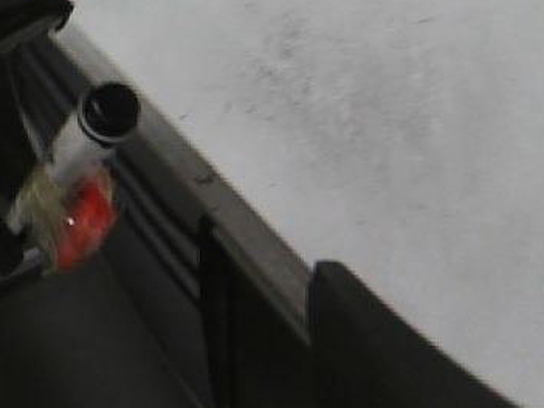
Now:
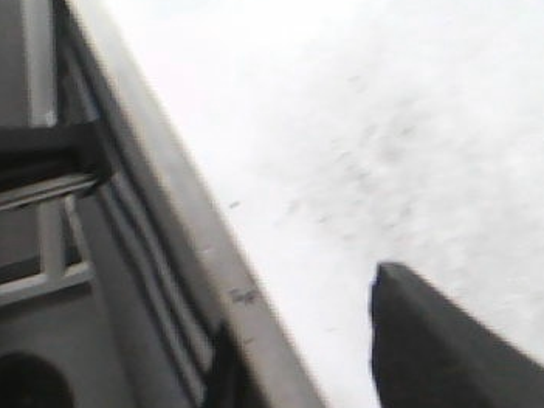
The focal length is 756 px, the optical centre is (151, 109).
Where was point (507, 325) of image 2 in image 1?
[382, 148]
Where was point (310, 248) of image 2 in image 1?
[245, 134]
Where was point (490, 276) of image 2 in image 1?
[367, 119]
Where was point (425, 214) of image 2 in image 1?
[318, 88]
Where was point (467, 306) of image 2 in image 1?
[355, 144]
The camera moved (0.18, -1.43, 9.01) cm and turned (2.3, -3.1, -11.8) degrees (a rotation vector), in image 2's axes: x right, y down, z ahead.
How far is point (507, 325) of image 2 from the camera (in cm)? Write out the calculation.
Same point in image 1: (382, 148)
Lens distortion: small
Without the rotation = (382, 148) rotated by (-2.3, 3.1, 11.8) degrees = (412, 231)
Disparity in x = 412 - 507 = -95 px
Pixels from centre = 412 - 151 = 261 px
Depth = (focal length * move right - pixels from centre * move ahead) / disparity = (756 * 0.18 - 261 * 9.01) / (-95) = (136.08 - 2351.61) / (-95) = -2215.53 / (-95) = 23.3 cm
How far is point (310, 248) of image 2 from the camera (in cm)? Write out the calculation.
Same point in image 1: (245, 134)
Lens distortion: small
Without the rotation = (245, 134) rotated by (-2.3, 3.1, 11.8) degrees = (277, 188)
Disparity in y = 188 - 248 = -60 px
Pixels from centre = 188 - 109 = 79 px
Depth = (focal length * move down - pixels from centre * move ahead) / disparity = (756 * (-1.43) - 79 * 9.01) / (-60) = (-1081.08 - 711.79) / (-60) = -1792.87 / (-60) = 29.9 cm
